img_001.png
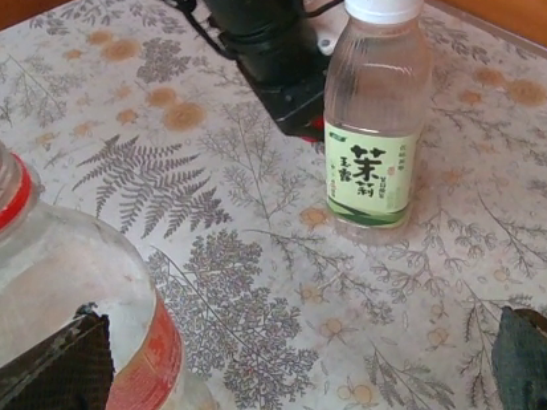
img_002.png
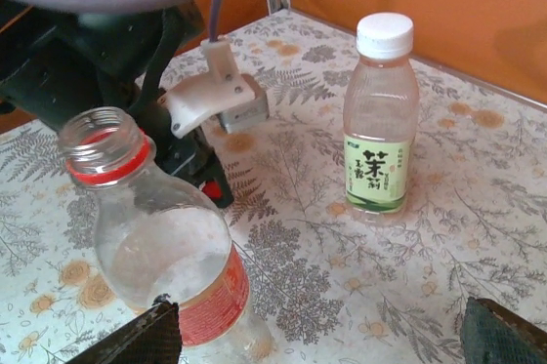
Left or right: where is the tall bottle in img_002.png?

Right

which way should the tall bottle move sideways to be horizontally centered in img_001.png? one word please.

Left

